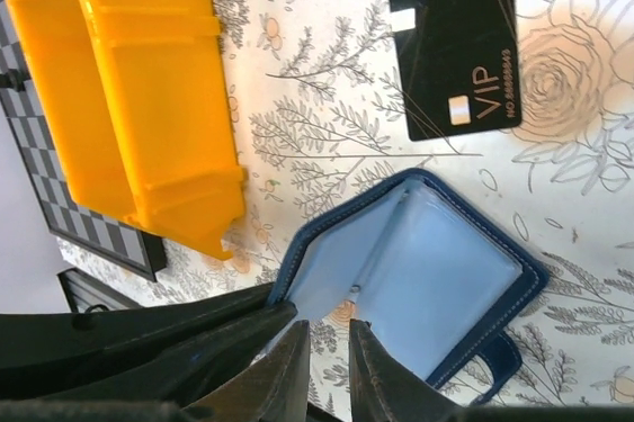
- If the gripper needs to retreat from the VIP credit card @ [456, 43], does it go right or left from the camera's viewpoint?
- Left.
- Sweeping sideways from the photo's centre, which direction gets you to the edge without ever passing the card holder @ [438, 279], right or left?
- Left.
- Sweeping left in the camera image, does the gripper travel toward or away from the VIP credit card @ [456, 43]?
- Away from.
